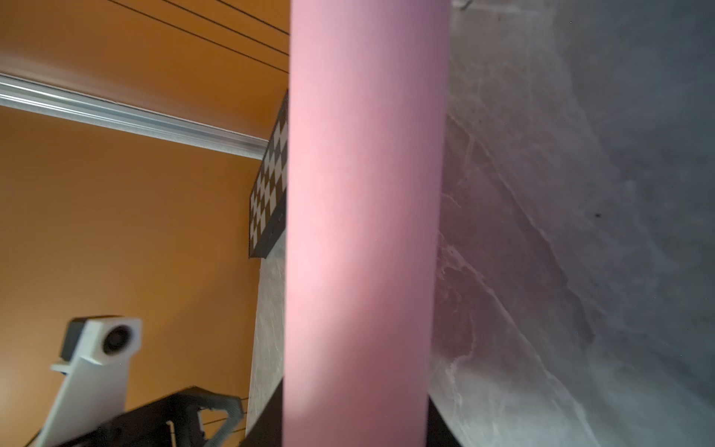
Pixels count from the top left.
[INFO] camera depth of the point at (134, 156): 55.6 centimeters
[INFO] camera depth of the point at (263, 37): 30.5 centimeters
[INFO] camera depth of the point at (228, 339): 64.4 centimeters
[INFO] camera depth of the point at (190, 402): 22.9 centimeters
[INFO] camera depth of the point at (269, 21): 28.3 centimeters
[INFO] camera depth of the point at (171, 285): 58.5 centimeters
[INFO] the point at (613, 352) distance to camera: 9.6 centimeters
